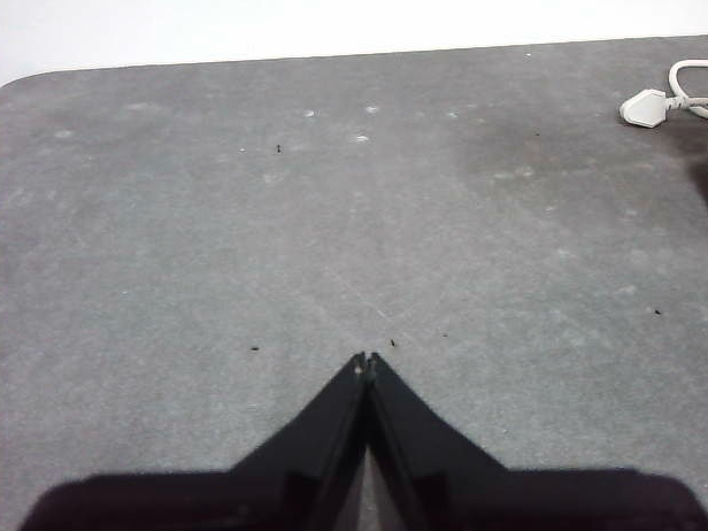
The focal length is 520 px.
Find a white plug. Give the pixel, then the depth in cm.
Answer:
[647, 107], 47.4 cm

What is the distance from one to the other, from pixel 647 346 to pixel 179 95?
520mm

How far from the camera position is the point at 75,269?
0.334 meters

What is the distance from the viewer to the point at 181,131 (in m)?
0.504

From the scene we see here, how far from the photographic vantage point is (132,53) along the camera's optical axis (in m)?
0.674

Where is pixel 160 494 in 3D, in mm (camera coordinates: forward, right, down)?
(55, -20, 24)

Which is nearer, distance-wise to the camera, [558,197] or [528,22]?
[558,197]

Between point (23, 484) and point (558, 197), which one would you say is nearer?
point (23, 484)

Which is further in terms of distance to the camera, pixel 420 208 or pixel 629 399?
pixel 420 208

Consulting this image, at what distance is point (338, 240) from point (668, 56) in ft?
1.774

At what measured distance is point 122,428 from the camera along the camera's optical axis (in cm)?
23.7

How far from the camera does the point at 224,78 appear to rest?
62.6 cm

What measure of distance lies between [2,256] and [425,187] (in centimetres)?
29.5

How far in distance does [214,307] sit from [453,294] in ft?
0.449

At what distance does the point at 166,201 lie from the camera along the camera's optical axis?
398 millimetres

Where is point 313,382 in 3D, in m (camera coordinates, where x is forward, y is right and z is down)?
(0.253, -0.020, 0.056)

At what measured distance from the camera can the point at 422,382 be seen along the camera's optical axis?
250 mm

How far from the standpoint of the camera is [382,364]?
0.398 feet
